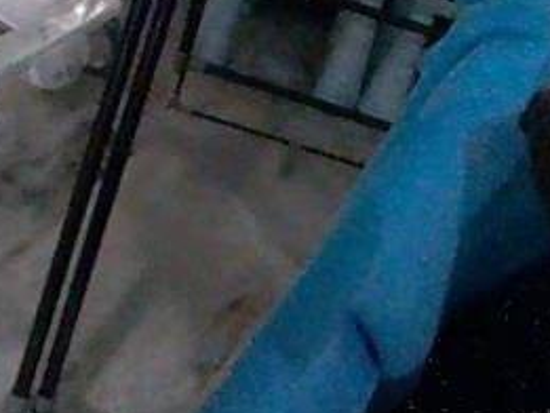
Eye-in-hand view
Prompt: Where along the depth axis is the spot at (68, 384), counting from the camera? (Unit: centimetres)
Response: Roughly 94.3 centimetres

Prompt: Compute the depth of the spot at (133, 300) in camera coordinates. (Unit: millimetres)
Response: Roughly 1050 millimetres

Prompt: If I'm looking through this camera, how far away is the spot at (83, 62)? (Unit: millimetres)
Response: Roughly 1133 millimetres

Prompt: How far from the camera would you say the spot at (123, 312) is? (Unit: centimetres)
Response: Roughly 103.3 centimetres

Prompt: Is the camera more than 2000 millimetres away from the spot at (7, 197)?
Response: Nope

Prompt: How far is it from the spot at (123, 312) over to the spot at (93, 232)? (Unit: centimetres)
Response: Roughly 25.9 centimetres

